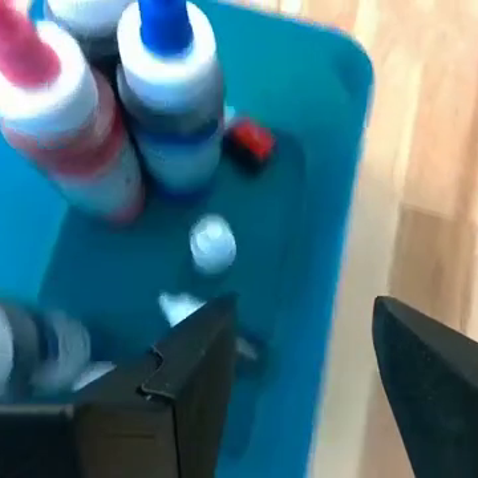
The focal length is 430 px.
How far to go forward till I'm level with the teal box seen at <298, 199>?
4.5 in forward.
